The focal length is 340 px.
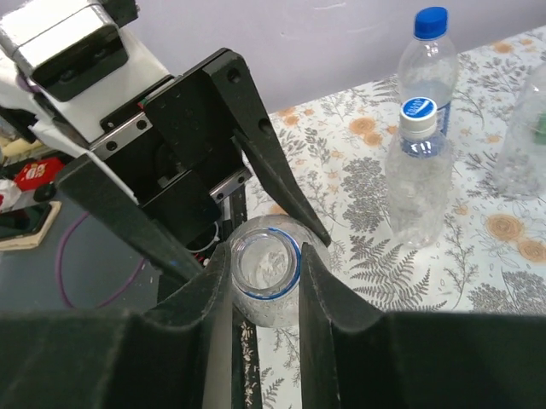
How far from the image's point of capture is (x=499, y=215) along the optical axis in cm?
42.7

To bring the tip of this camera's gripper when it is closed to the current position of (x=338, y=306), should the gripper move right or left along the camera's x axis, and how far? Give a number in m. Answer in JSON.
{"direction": "right", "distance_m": 0.017}

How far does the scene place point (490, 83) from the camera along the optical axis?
0.566 m

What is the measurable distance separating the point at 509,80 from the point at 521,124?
271 millimetres

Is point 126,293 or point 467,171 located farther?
point 126,293

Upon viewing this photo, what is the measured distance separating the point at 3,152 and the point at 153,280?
25.51 inches

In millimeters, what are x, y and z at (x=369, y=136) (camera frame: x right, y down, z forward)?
(166, -123, 575)

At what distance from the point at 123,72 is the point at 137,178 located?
6.0 cm

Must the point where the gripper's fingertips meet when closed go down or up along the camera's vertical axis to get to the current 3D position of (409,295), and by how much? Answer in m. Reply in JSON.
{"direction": "down", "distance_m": 0.086}

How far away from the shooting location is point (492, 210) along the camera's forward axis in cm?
43.4

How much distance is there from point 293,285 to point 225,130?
11.0 centimetres

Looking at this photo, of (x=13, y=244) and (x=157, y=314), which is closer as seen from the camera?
(x=157, y=314)

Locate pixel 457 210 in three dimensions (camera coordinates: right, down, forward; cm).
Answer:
(24.8, 0.2, 44.9)

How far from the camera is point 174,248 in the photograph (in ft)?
0.600

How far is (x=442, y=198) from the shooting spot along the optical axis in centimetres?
35.4

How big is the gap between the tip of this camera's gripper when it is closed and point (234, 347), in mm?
53

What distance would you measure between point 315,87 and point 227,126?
1.842 ft

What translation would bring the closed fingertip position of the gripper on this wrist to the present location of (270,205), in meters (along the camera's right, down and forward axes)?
(-0.003, -0.023, 0.400)

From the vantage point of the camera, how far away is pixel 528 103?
0.338m

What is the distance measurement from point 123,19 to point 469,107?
0.562m

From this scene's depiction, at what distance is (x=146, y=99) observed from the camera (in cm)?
18.1

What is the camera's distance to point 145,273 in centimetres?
54.3

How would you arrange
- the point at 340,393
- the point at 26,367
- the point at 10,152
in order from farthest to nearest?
the point at 10,152
the point at 340,393
the point at 26,367

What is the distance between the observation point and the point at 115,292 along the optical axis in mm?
536

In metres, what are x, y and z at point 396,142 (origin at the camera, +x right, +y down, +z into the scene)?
(0.118, -0.063, 0.321)

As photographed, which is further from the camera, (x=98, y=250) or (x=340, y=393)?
(x=98, y=250)

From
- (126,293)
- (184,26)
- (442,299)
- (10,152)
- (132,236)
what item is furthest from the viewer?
(10,152)
